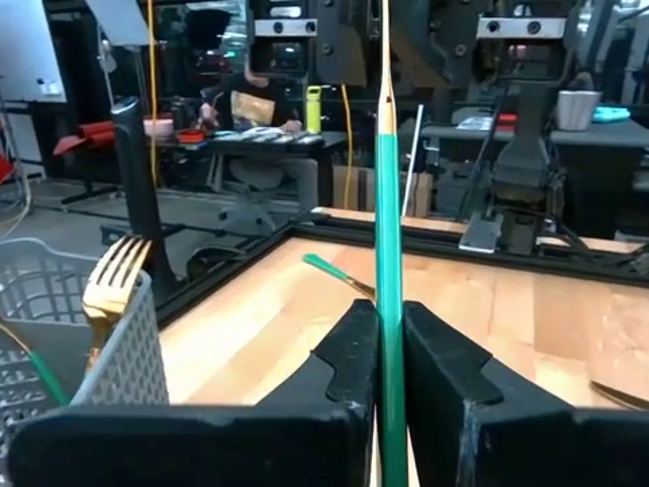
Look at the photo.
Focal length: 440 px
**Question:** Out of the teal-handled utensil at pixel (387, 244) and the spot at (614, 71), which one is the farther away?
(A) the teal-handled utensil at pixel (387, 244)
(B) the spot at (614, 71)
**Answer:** (B)

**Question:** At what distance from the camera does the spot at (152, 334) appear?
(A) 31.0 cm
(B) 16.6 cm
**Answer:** (A)

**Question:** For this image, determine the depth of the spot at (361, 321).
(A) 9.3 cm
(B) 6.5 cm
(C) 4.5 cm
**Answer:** (A)

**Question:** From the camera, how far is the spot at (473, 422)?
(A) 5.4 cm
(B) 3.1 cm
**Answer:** (A)

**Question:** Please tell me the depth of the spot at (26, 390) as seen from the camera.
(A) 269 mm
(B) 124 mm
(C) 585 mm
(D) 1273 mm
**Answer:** (A)

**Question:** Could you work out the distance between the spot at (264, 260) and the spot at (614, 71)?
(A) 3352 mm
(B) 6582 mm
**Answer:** (A)

